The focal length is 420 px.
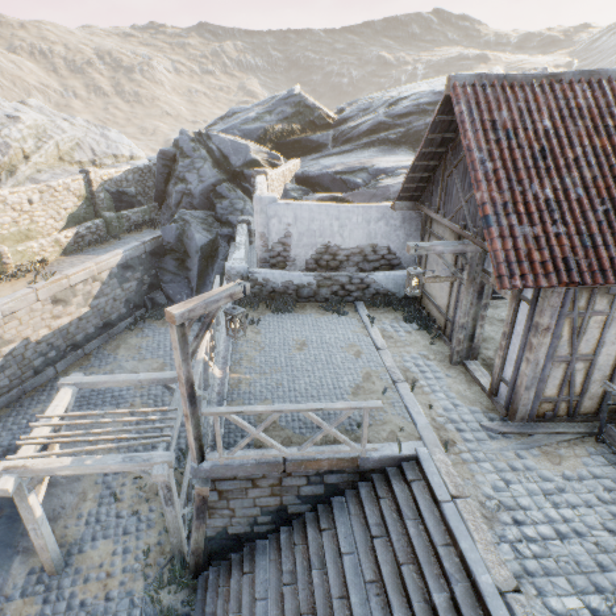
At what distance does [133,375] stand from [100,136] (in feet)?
83.1

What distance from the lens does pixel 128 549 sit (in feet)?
30.2

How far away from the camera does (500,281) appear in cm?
689

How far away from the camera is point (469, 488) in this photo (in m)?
6.94

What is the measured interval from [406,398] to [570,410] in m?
2.99

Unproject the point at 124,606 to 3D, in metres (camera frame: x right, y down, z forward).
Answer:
(-3.71, 6.02, 8.12)

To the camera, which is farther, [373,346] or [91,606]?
[373,346]

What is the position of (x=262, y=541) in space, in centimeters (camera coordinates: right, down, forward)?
(-93, 470, 831)

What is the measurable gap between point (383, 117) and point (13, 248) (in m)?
20.1

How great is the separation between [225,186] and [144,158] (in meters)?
10.9

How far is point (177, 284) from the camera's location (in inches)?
790

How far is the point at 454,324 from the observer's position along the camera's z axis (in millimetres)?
9971

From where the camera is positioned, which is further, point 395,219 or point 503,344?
point 395,219

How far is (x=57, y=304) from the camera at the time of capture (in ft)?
50.3

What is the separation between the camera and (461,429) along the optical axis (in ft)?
27.0

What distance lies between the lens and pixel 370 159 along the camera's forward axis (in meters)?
21.7

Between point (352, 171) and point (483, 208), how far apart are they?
14272 mm

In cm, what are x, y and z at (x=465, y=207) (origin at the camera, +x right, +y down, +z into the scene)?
(332, -214, 929)

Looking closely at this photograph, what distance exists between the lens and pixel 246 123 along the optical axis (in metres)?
25.4

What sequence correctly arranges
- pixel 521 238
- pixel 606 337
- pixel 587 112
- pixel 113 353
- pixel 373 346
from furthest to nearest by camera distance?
pixel 113 353
pixel 373 346
pixel 587 112
pixel 606 337
pixel 521 238

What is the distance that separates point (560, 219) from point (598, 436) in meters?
3.98

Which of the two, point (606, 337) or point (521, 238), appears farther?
point (606, 337)

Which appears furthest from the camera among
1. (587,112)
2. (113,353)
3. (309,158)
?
(309,158)
